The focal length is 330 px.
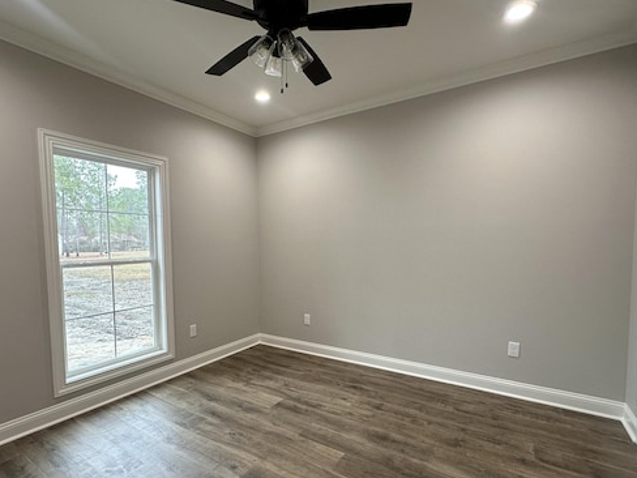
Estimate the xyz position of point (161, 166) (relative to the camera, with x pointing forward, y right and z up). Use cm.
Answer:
(311, -152, 68)

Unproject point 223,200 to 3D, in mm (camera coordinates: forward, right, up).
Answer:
(3834, -1121, 435)

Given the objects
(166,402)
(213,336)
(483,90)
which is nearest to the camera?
(166,402)

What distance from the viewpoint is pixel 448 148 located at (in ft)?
10.5

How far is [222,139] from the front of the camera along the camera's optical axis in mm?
3832

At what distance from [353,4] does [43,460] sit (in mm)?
3410

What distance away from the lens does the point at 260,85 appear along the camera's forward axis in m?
3.14

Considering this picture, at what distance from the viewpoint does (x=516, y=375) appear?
9.54 feet

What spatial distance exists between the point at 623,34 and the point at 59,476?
4.60m

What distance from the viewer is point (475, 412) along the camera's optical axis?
263 centimetres

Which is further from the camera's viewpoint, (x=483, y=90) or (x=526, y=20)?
(x=483, y=90)

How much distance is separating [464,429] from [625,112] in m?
2.51

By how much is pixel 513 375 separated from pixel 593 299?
84 centimetres

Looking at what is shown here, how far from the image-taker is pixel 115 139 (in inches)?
108

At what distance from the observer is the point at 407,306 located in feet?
11.0

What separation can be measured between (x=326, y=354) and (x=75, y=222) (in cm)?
283

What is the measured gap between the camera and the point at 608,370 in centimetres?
263

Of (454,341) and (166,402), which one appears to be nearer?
(166,402)

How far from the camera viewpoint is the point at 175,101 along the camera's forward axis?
3255 millimetres

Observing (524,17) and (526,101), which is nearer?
(524,17)

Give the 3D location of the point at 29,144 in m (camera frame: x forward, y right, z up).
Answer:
(2.22, -2.04, 0.66)

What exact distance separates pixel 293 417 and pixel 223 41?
2.83 meters

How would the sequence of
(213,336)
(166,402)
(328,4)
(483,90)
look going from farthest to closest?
(213,336) → (483,90) → (166,402) → (328,4)
